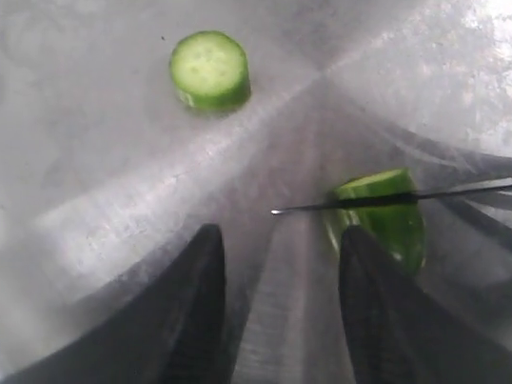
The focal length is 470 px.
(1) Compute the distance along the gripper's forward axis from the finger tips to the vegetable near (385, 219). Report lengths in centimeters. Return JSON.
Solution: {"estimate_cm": 2.2}
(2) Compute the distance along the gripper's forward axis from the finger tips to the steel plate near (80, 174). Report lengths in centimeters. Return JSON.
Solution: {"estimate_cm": 2.7}
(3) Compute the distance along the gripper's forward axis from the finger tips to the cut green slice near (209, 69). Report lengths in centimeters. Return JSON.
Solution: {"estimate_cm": 4.7}
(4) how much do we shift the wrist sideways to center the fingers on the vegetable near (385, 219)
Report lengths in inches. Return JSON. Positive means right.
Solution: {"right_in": 1.2}
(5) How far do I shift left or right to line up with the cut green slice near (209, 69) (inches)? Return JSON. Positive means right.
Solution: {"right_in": -0.9}
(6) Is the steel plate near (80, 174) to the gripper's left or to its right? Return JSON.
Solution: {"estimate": "left"}
